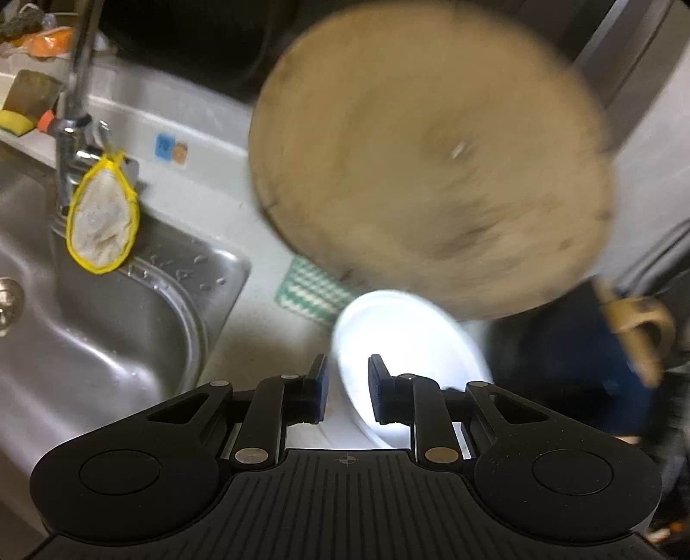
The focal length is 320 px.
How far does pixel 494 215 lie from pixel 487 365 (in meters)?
0.209

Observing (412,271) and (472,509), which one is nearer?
(472,509)

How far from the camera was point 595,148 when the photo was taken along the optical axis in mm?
236

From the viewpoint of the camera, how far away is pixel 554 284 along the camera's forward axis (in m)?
0.302

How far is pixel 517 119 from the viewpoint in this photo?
0.241 m

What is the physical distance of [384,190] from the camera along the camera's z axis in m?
0.286

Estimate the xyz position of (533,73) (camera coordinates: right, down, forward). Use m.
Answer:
(0.176, -0.197, 0.218)

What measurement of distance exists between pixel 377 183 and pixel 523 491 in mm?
273

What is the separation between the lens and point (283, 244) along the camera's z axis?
35.6cm

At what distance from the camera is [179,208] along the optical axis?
323 mm

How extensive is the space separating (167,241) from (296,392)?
0.926 ft

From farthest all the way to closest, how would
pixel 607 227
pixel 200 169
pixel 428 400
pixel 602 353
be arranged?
pixel 200 169, pixel 607 227, pixel 602 353, pixel 428 400

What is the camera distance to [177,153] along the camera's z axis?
1.091 feet

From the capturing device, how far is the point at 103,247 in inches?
9.81

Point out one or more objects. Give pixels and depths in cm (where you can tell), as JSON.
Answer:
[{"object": "white plastic cup", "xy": [401, 345]}, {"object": "yellow-rimmed strainer", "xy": [101, 224], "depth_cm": 23.9}, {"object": "steel sink", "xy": [108, 345], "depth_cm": 34.2}]

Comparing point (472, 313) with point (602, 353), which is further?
point (472, 313)

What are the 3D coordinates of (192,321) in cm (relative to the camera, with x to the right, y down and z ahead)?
(-14.0, 3.5, 27.1)

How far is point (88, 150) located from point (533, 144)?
1.410 feet
